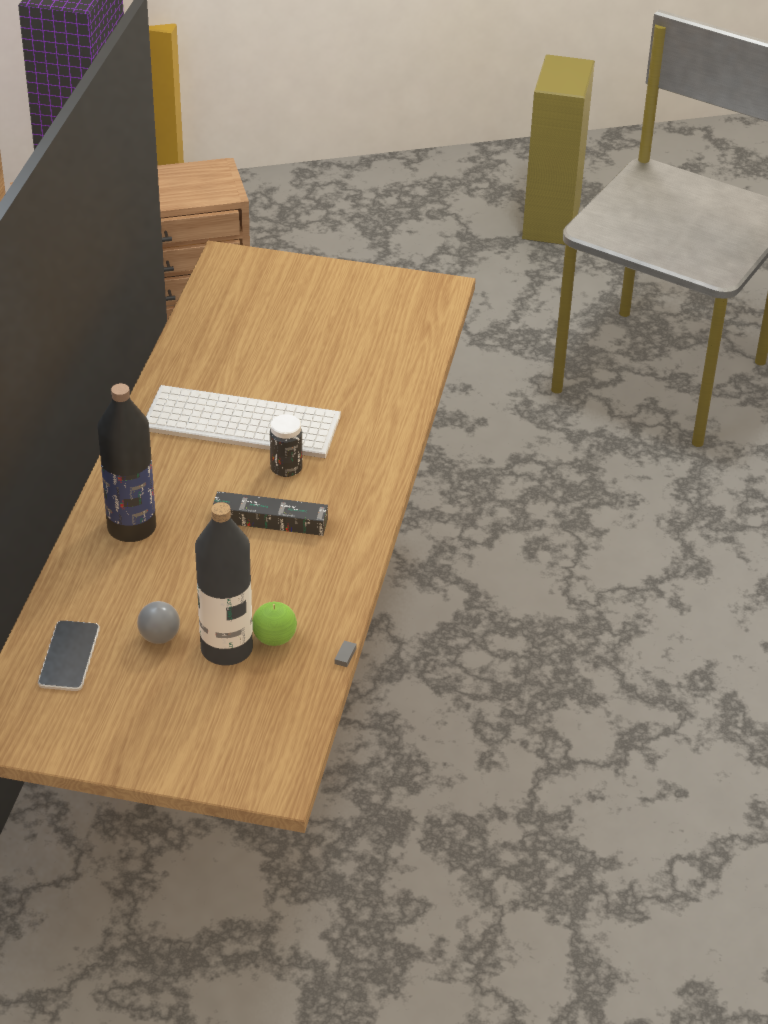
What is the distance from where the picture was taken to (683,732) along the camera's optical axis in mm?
4063

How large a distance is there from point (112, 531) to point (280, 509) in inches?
11.85

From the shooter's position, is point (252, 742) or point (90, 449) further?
point (90, 449)

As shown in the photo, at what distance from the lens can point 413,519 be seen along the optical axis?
4532mm

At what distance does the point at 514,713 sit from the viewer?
13.424ft

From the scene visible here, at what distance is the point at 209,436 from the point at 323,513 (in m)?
0.33

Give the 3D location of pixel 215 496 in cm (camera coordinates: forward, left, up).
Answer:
(357.6, 30.3, 2.8)

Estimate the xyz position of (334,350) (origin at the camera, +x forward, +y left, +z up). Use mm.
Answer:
(3967, 99, 323)

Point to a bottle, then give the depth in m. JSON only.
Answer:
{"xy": [224, 589], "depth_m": 3.195}

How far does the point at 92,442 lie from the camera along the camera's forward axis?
4017 millimetres

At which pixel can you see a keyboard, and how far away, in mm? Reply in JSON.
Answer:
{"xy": [236, 419], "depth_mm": 3771}

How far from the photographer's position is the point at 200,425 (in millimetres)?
3755

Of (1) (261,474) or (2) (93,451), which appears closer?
(1) (261,474)

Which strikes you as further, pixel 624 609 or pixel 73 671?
pixel 624 609

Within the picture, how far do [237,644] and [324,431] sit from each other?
608mm

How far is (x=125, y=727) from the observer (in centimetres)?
320.4

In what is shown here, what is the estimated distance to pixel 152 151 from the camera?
4.11 metres

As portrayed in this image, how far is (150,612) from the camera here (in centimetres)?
330.5

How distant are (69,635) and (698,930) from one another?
1.30 m
